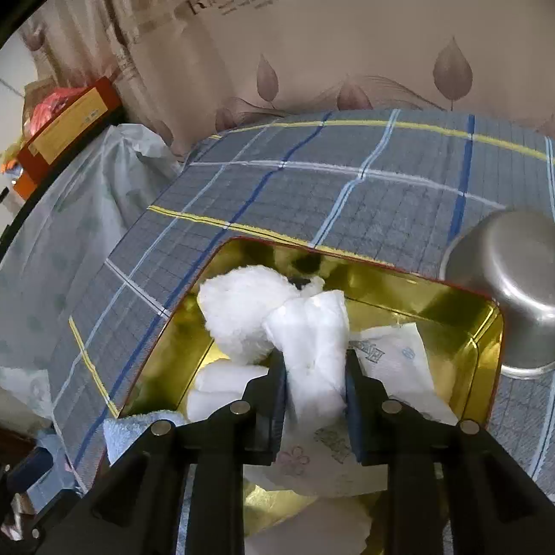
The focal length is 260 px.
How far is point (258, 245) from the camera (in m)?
0.166
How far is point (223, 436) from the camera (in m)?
0.064
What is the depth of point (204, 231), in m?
0.268
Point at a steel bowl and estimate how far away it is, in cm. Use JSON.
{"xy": [516, 257], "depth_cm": 11.8}
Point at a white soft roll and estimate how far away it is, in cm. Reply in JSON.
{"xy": [234, 301], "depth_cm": 13.7}
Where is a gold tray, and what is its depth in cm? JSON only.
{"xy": [459, 324], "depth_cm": 13.3}
